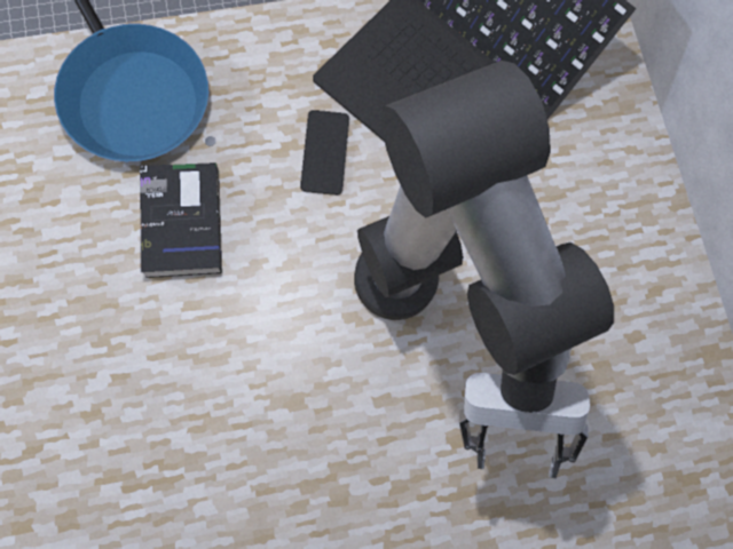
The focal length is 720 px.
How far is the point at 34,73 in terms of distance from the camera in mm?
1181

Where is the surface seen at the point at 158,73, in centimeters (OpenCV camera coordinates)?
(-34.4, -33.2, 119.1)

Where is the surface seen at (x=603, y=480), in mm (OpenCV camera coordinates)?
(356, 311, 1084)

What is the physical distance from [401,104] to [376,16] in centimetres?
72.1

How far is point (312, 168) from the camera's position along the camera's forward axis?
1.16 meters

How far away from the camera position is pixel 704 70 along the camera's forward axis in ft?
3.60

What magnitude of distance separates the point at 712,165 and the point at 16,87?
1.12m

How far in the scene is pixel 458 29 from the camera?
4.015 ft

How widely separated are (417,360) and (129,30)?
27.81 inches

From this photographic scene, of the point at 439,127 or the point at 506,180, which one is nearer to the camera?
the point at 439,127

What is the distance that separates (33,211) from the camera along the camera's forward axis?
1126 mm

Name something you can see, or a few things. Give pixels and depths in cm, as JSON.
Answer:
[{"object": "pan", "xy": [129, 89], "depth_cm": 118.1}, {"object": "phone", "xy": [324, 152], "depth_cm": 117.2}, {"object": "book", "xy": [180, 220], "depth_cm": 110.1}]

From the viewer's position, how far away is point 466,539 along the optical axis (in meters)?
1.05

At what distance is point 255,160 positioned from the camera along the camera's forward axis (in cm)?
117.0

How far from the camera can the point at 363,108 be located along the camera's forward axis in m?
1.19

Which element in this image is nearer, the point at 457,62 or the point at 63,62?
the point at 63,62

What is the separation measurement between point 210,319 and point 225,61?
1.445ft

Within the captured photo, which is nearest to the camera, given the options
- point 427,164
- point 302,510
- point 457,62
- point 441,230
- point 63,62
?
point 427,164
